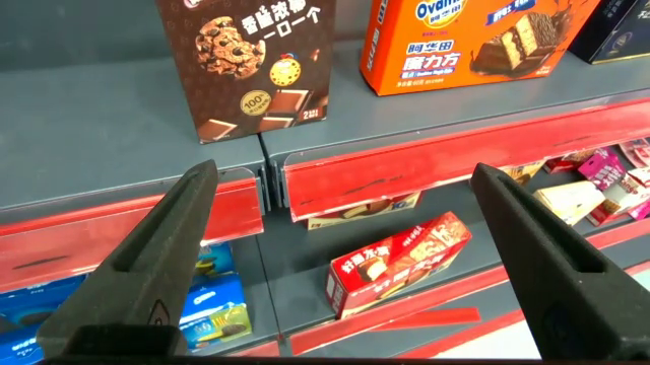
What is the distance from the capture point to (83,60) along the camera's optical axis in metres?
0.27

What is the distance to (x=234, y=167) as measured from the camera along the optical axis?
0.21 metres

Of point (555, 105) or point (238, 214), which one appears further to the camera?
point (555, 105)

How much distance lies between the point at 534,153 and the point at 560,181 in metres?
0.58

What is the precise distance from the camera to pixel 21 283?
0.621 feet

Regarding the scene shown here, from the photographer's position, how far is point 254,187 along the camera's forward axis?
0.677 ft

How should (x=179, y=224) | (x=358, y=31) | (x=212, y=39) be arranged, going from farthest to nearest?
(x=358, y=31)
(x=212, y=39)
(x=179, y=224)

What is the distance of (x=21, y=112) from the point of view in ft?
0.75

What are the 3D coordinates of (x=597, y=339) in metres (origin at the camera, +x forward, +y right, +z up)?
(0.065, 0.054, -0.031)

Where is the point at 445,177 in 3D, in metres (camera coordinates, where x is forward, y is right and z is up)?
(0.255, 0.094, 0.003)

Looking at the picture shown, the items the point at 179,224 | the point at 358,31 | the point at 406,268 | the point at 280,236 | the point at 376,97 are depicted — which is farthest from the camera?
the point at 280,236

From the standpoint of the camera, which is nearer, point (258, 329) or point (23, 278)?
point (23, 278)

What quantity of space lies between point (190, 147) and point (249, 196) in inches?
2.03

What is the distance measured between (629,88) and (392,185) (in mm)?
232

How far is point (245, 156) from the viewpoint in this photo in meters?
0.21

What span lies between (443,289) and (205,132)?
517mm

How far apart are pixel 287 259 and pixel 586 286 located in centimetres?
54.8

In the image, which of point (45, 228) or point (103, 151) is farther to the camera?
point (103, 151)

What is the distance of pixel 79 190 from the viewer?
0.19 metres

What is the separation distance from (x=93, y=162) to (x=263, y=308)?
15.90 inches

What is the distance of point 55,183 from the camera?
0.630 ft

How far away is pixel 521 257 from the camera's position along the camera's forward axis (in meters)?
0.09

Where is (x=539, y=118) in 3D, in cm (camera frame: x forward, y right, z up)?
(25.7, 16.9, 5.0)
